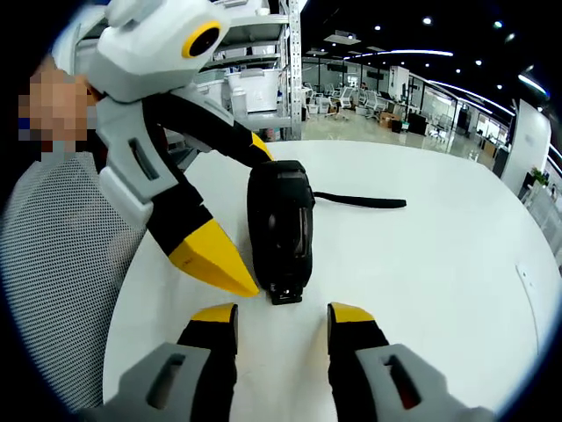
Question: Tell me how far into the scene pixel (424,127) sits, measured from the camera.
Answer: Around 330.4 cm

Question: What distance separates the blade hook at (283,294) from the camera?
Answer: Around 13.2 cm

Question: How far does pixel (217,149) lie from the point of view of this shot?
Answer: Around 15.3 cm

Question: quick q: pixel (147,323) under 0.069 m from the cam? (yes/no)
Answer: No

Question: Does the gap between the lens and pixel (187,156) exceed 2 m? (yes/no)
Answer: No

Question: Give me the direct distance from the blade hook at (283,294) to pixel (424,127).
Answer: Around 528.6 cm

